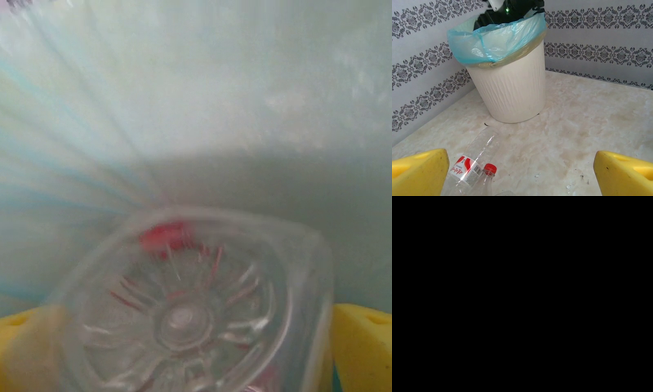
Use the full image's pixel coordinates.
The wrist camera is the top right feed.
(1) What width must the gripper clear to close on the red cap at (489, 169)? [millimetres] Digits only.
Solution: 29
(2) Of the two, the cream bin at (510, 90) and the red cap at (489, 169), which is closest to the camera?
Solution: red cap
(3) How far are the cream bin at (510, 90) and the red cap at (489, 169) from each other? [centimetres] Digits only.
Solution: 20.2
